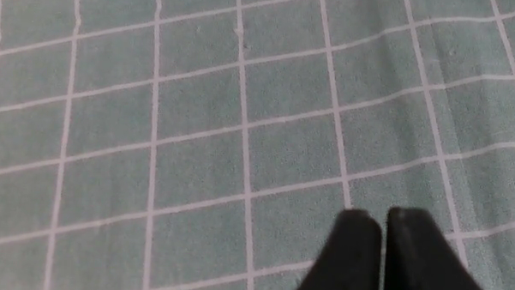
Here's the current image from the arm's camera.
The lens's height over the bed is 13.0 inches.
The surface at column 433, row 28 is 0.0 inches above the bed.
